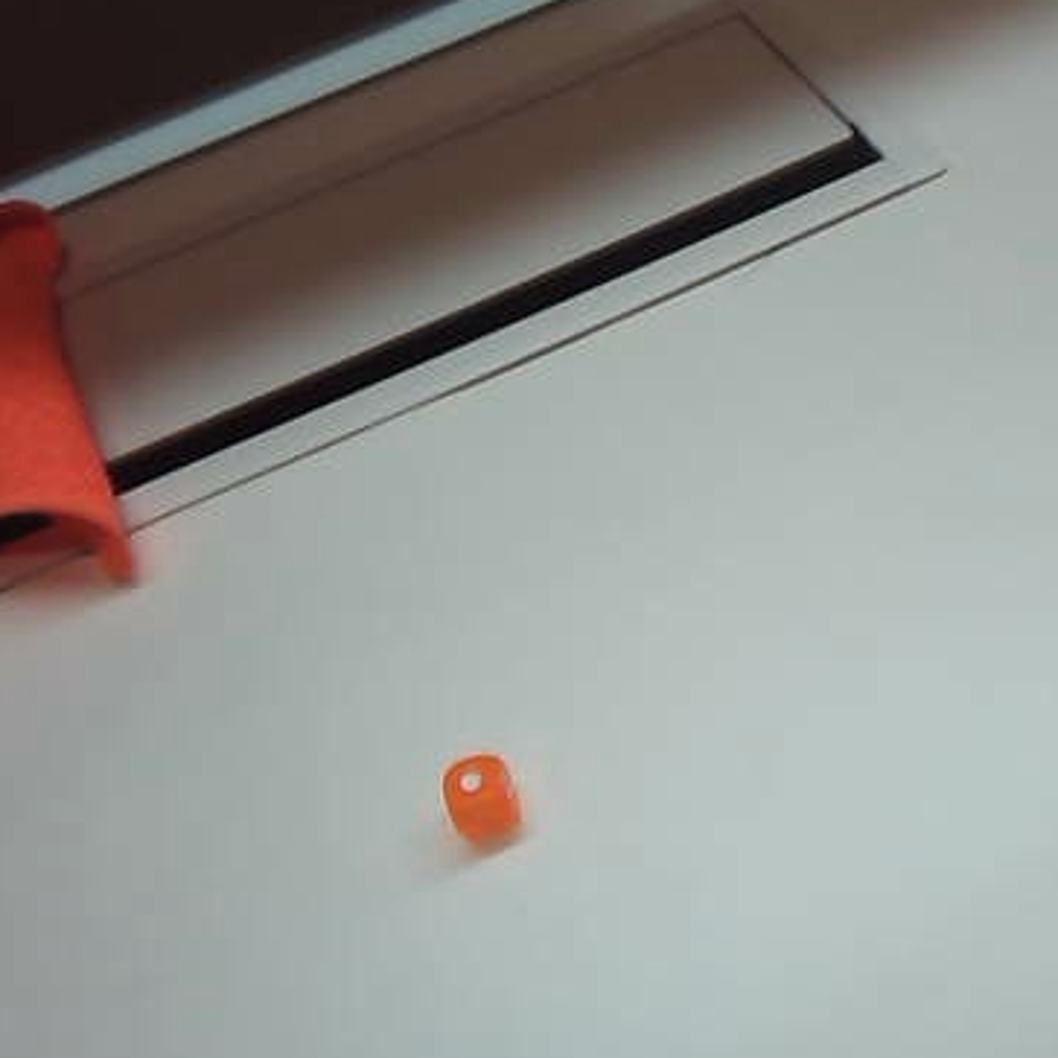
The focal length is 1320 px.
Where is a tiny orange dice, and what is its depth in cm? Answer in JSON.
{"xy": [479, 791], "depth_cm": 24.7}
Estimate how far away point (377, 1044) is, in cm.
23.5
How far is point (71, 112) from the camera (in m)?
0.387
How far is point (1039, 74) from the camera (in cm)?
36.3
